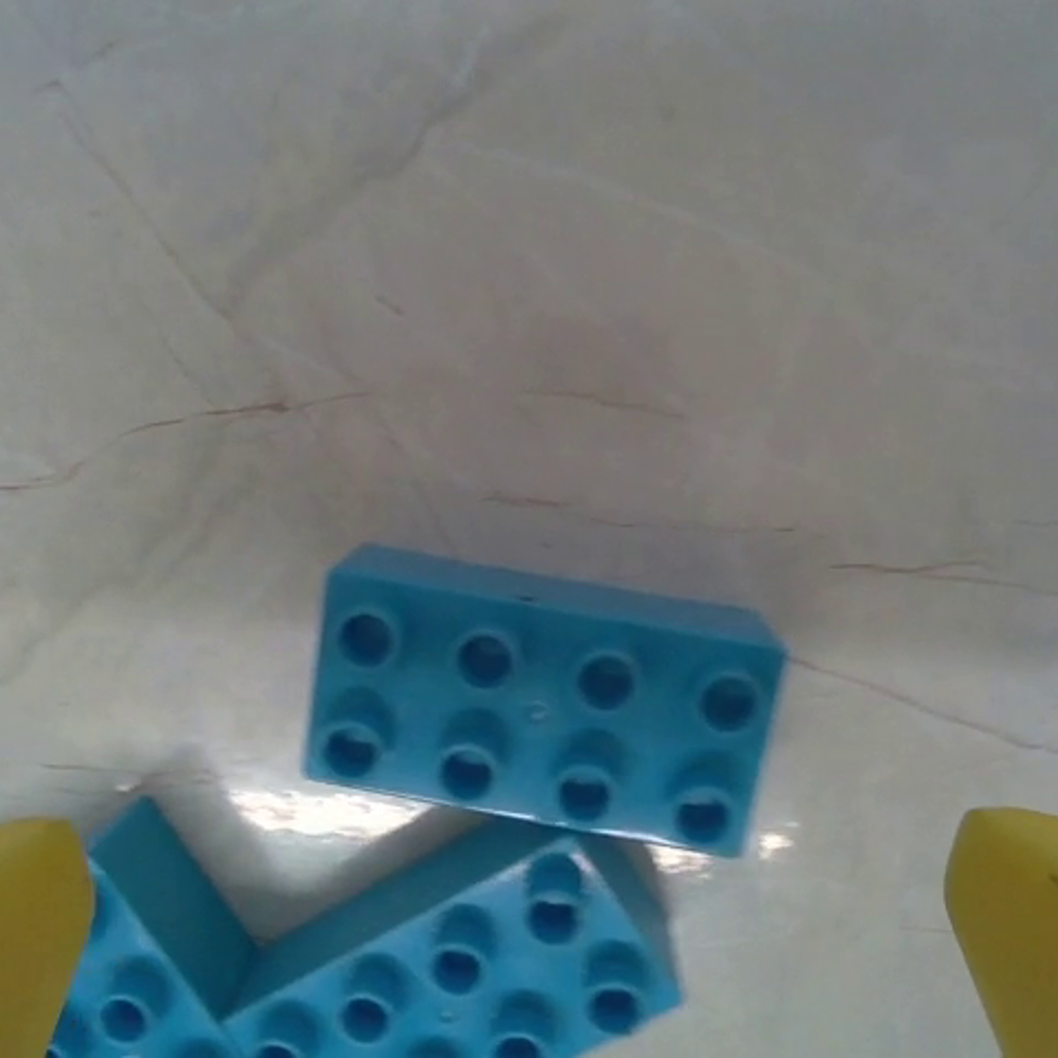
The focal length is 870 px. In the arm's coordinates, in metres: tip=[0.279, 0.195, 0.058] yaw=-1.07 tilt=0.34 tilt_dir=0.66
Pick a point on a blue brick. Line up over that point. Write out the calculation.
Blue brick: at (587, 706)
Going straight down, the gripper lands at: (524, 763)
Offset right in the picture ≈ 0.008 m
Offset up in the picture ≈ 0.009 m
Picture right, in the arm's axes = (cos(yaw), sin(yaw)) = (cos(-1.07), sin(-1.07)) = (0.480, -0.877)
Picture up, in the arm's axes = (-sin(yaw), cos(yaw)) = (0.877, 0.480)
Move = offset right × picture right + offset up × picture up = 0.008 × (0.480, -0.877) + 0.009 × (0.877, 0.480) = (0.012, -0.003) m
New position = tip + move = (0.279, 0.195) + (0.012, -0.003) = (0.291, 0.192) m
Length of the move = √(0.012² + (-0.003)²) = 0.012 m
Already lined up (within 0.02 m)? 0.012 < 0.02, so yes
